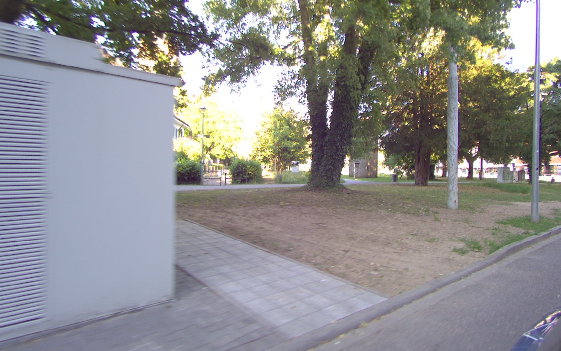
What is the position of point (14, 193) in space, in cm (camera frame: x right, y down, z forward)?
(-216, 14, 259)

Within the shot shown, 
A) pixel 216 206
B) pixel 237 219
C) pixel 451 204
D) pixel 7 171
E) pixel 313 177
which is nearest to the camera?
pixel 7 171

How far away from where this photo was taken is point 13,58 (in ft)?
8.38

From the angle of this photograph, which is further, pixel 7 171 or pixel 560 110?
pixel 560 110

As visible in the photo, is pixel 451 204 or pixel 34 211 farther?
pixel 451 204

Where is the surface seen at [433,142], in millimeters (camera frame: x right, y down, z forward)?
(9056, -1883, 19716)

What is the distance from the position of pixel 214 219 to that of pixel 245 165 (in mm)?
17287

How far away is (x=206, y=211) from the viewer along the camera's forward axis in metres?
9.17

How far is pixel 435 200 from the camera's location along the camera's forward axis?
12.8 metres

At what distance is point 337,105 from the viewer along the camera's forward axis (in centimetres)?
1293

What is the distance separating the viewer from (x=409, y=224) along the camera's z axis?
8109mm

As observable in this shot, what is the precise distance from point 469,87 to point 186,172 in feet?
57.5

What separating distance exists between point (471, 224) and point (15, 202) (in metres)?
9.17

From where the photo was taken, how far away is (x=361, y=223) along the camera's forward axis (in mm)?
7930

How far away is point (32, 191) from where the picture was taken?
2.67 m

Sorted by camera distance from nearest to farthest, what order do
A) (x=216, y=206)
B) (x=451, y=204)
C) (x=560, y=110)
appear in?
(x=216, y=206), (x=451, y=204), (x=560, y=110)

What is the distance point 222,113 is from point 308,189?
196 ft

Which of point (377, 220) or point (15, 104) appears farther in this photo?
point (377, 220)

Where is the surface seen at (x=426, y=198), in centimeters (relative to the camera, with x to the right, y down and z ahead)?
(576, 88, 1320)

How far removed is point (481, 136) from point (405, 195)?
37.5 ft

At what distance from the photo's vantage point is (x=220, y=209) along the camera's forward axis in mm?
9353

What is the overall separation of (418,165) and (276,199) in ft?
55.1

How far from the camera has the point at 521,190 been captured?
21.0 metres
